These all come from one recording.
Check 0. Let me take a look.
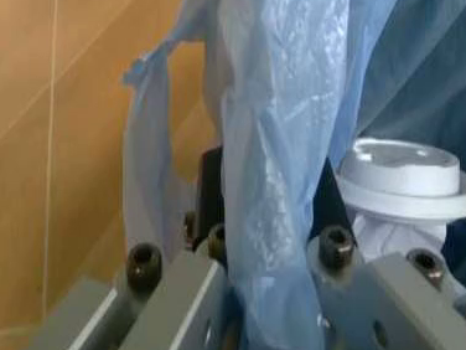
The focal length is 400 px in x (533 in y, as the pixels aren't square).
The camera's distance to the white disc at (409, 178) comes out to 214 mm.
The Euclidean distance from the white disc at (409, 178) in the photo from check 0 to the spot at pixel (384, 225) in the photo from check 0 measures 23 mm.
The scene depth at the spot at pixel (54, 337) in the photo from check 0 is 72 mm.
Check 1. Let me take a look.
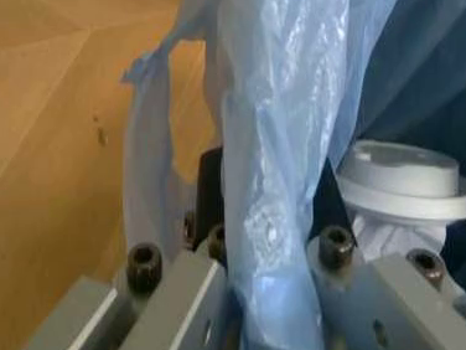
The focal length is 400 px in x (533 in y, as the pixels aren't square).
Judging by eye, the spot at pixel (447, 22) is 189 mm from the camera.
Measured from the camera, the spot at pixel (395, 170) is 215 mm away.
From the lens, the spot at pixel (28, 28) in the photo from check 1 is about 516 mm away.
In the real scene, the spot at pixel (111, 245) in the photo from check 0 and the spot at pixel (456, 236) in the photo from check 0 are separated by 311 mm, point to point.
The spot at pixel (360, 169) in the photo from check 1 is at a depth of 222 mm.
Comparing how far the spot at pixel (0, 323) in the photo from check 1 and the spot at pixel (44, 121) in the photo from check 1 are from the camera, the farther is the spot at pixel (44, 121) in the photo from check 1.
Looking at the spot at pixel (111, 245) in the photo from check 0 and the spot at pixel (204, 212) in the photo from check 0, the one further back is the spot at pixel (111, 245) in the photo from check 0.
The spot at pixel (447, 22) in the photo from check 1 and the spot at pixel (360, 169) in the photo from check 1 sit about 69 mm from each other.
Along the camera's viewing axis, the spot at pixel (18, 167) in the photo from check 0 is 427 mm out.
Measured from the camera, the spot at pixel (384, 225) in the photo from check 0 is 218 mm away.
